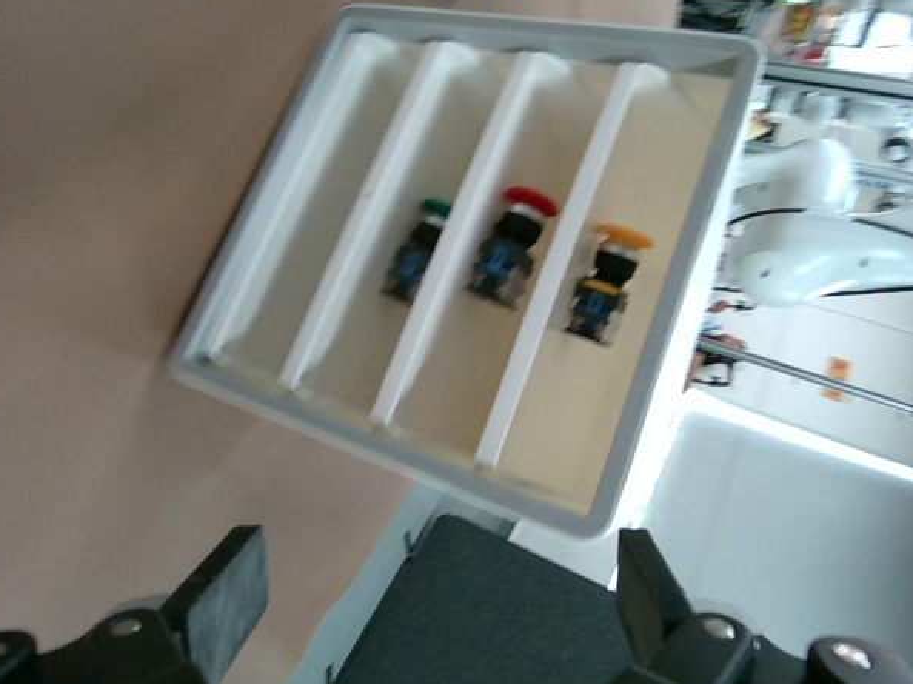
[request] What is the lateral distance, with direction, from the gripper tips to the green-capped button near (418, 245)? I need it in m.
[reply] left by 0.034
[request] Is the red-capped button near (510, 245) located at the right of the gripper, in this picture?
[reply] Yep.
[request] Suppose you drive the end effector forward by 0.6 m. Would you still come up short of the green-capped button near (418, 245)?
[reply] Nope.
[request] Question for the scene: gripper goes 0.1 m ahead in its facing direction — is the red-capped button near (510, 245) still beyond it?
[reply] Yep.
